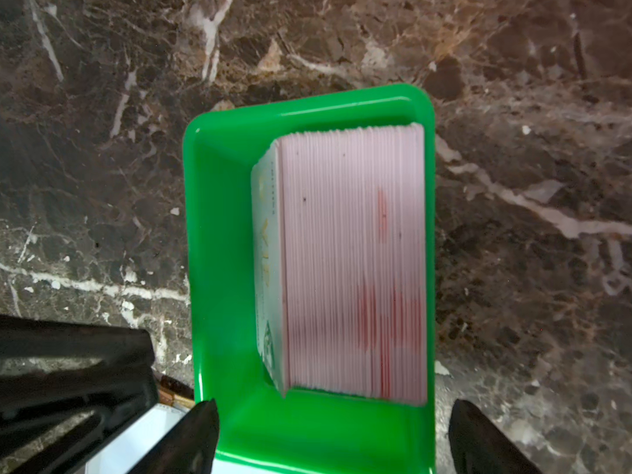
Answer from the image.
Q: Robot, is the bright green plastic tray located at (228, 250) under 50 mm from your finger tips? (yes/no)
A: No
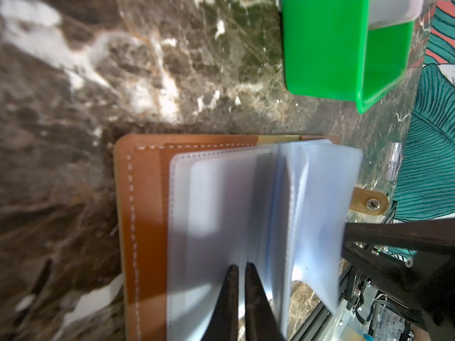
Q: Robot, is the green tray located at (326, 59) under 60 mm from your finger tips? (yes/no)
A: No
